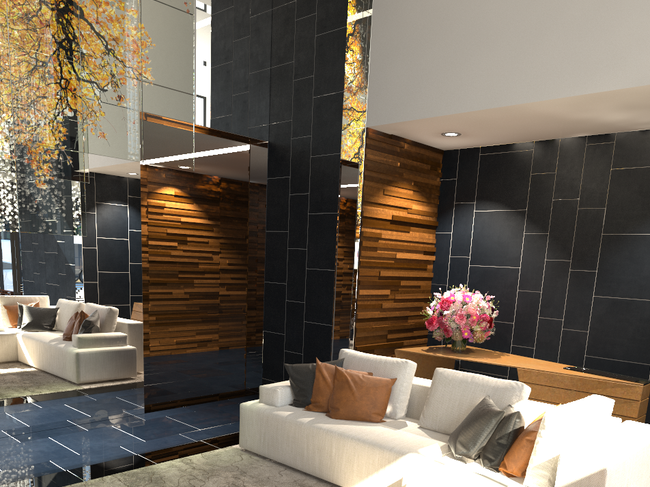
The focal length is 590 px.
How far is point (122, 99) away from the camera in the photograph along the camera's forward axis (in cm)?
458

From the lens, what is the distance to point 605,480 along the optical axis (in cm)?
265

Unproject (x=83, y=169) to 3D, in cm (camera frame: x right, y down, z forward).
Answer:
(-168, -49, 434)

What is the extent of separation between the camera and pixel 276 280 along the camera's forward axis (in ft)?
21.7

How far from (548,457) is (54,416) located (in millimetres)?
4141

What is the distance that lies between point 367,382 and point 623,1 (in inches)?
121

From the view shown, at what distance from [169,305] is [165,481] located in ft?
18.3

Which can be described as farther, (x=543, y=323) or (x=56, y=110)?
(x=543, y=323)

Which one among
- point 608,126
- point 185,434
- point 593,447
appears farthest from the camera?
point 608,126

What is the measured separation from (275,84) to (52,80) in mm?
2897

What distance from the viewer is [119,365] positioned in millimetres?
5442

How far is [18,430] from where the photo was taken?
15.6 feet

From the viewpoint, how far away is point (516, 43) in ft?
16.1

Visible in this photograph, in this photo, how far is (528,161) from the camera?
6106 millimetres

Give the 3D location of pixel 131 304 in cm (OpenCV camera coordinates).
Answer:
(-182, 57, 556)

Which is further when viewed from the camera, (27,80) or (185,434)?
(185,434)

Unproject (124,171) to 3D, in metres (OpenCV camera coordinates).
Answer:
(-1.79, -0.62, 5.57)

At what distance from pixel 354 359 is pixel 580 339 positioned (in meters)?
2.40

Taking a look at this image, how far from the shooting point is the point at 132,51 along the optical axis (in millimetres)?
4649

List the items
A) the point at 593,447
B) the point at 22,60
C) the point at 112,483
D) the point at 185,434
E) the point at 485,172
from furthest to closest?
1. the point at 485,172
2. the point at 185,434
3. the point at 22,60
4. the point at 112,483
5. the point at 593,447

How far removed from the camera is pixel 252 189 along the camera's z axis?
6.96 m

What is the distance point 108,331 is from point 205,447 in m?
1.51

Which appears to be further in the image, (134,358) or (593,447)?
(134,358)
